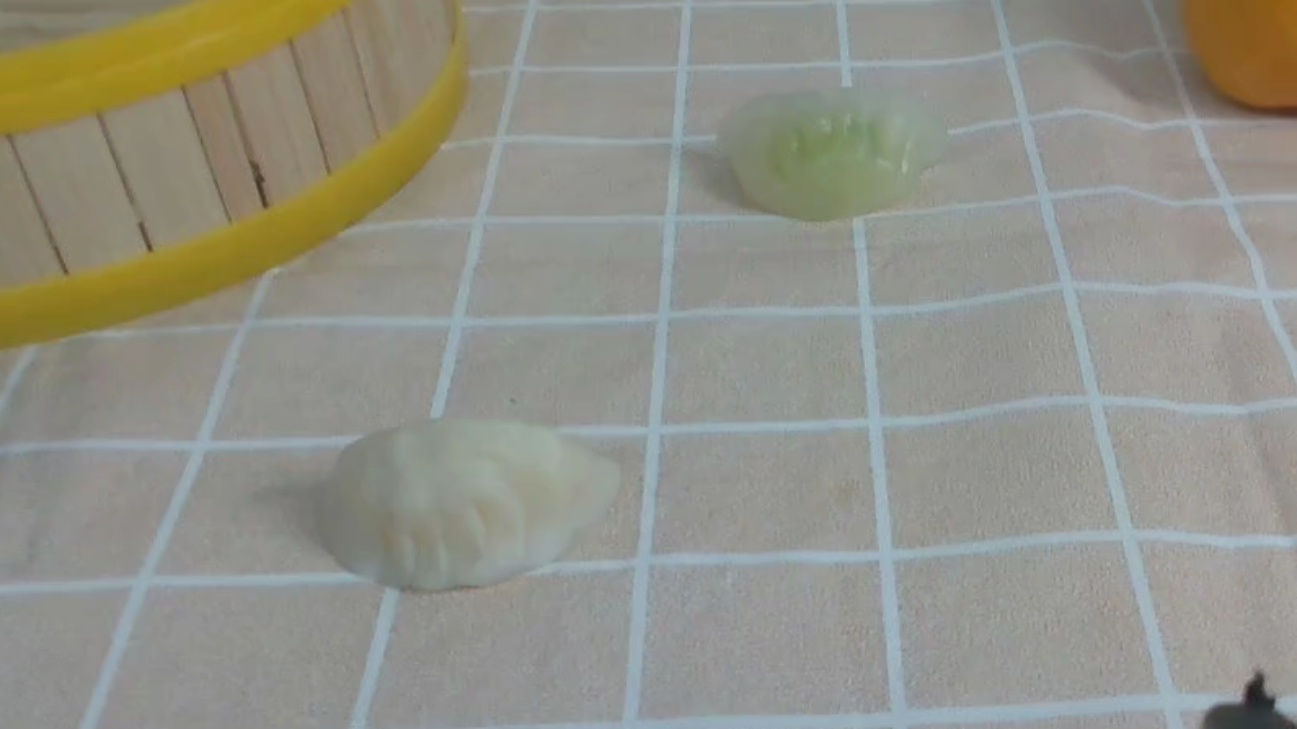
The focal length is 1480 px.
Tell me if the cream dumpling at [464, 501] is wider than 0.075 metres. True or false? false
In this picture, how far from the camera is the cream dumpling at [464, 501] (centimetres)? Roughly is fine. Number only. 28
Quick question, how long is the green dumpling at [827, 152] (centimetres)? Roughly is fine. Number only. 6
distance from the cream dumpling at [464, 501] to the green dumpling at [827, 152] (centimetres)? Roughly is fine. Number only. 14
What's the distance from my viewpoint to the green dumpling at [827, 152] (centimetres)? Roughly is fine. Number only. 37
